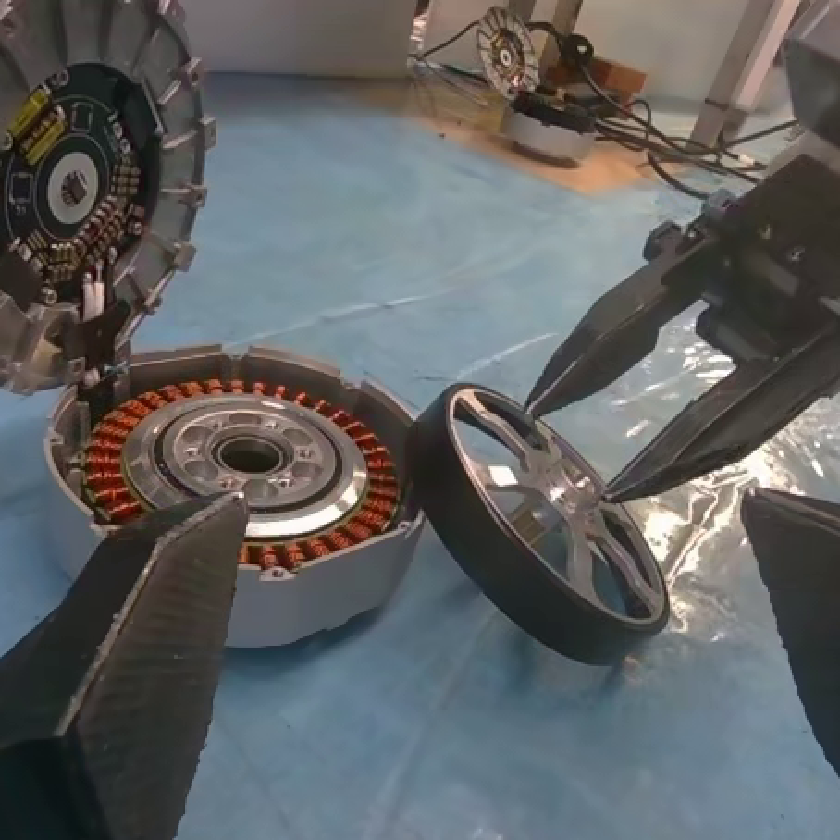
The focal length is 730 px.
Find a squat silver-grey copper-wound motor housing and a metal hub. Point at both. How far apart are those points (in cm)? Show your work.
Squat silver-grey copper-wound motor housing: pixel (58, 134), depth ≈ 14.3 cm
Metal hub: pixel (269, 448), depth ≈ 18.4 cm
Offset across the image ≈ 7.1 cm
Depth offset = 18.4 - 14.3 = 4.1 cm
Distance = sqrt(offset across the image^2 + depth offset^2) = sqrt(7.1^2 + 4.1^2) = 8.2 cm
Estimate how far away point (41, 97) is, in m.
0.13
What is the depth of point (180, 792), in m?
0.08
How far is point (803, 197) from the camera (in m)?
0.19
